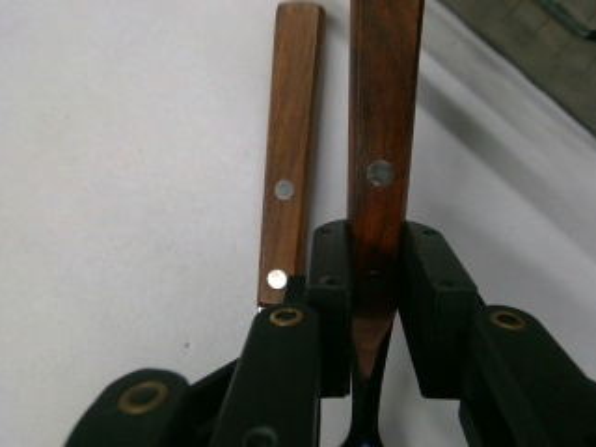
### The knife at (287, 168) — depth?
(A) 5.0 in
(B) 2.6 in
(A)

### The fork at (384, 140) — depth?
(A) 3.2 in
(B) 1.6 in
(A)

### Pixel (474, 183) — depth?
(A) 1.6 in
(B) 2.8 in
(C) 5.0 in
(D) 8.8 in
(C)

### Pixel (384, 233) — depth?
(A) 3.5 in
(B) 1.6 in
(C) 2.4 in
(A)

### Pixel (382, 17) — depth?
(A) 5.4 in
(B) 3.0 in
(B)

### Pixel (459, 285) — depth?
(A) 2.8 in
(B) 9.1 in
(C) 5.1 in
(A)

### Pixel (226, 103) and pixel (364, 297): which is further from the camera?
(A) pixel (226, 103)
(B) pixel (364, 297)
(A)

